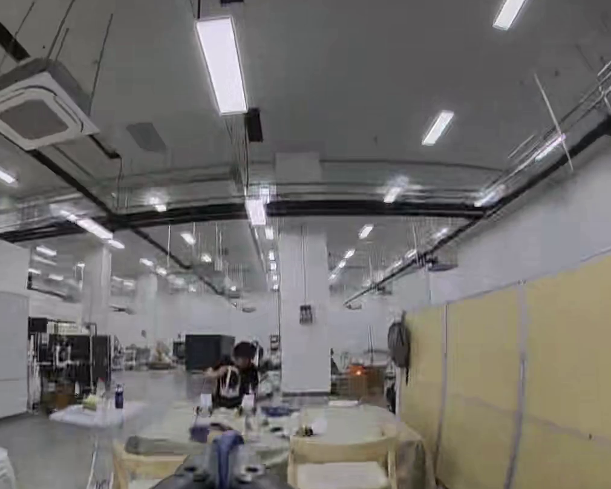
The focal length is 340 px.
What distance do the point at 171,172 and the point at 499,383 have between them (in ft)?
25.198

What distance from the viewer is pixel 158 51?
4.387m

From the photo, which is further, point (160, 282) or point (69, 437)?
point (160, 282)

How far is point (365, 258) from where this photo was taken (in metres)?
8.781

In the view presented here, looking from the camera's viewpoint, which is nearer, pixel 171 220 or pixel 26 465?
pixel 26 465

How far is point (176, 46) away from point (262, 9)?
4.436ft

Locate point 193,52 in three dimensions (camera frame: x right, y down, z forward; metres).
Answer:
(-1.518, -2.972, 4.555)

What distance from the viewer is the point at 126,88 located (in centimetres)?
495.9

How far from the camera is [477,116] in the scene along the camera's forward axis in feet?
21.198

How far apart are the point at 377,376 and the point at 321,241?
3.081m

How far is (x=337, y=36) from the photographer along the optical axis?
4680mm

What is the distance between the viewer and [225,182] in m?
7.533

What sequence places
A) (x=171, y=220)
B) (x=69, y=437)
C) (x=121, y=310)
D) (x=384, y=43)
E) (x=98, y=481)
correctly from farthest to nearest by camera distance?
(x=121, y=310) → (x=171, y=220) → (x=384, y=43) → (x=69, y=437) → (x=98, y=481)

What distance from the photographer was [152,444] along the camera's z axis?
71.58 inches

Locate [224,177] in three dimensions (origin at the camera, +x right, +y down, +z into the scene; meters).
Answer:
(-1.732, -1.523, 7.407)

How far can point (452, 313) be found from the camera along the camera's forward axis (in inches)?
95.13

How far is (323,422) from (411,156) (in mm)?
7151

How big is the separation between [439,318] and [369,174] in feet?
20.159

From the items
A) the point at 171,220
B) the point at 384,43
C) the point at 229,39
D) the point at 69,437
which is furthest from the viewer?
the point at 171,220

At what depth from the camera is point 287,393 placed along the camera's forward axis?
254.22 inches

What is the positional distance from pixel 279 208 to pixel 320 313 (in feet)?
7.555

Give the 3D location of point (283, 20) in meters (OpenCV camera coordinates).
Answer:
(-0.149, -3.222, 4.333)

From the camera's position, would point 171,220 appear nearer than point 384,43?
No
